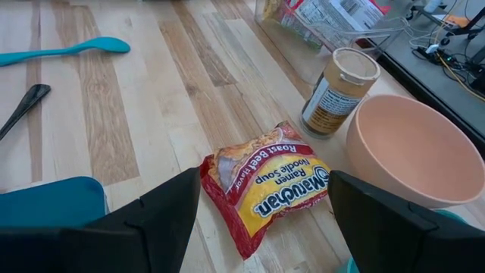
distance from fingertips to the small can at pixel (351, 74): 20.8 cm
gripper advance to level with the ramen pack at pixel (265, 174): 11.3 cm
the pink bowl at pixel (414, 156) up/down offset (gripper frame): 8.4 cm down
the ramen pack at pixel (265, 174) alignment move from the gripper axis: 1.1 cm right, 6.1 cm down
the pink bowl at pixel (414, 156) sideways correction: 22.2 cm right
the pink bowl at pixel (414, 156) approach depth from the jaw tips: 20.5 cm
